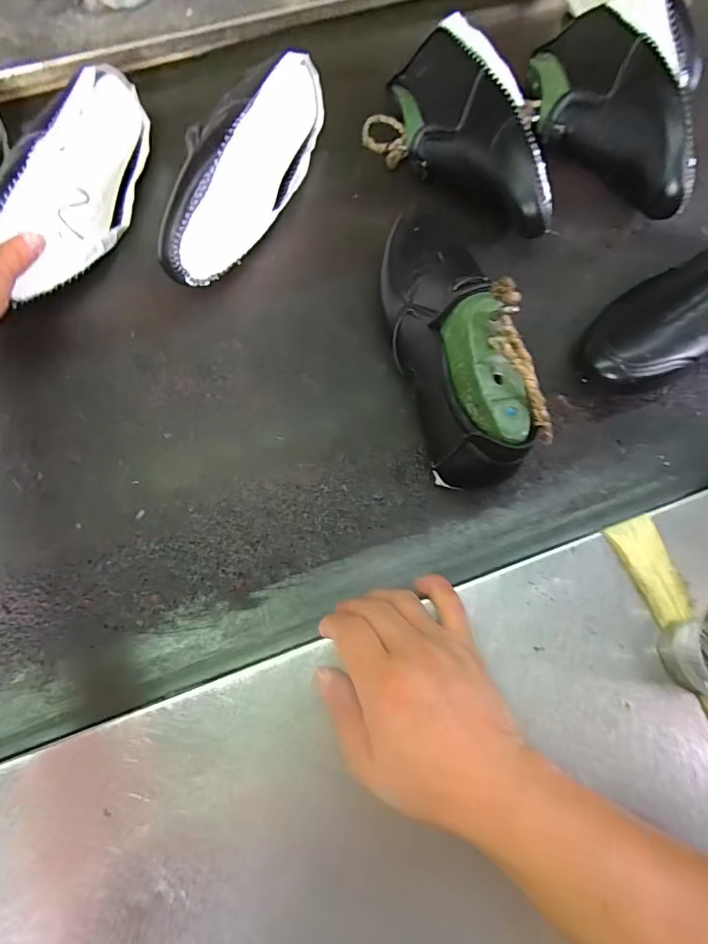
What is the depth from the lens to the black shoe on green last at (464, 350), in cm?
37.1
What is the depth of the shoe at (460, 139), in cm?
46.8
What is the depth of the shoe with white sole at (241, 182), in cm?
45.1
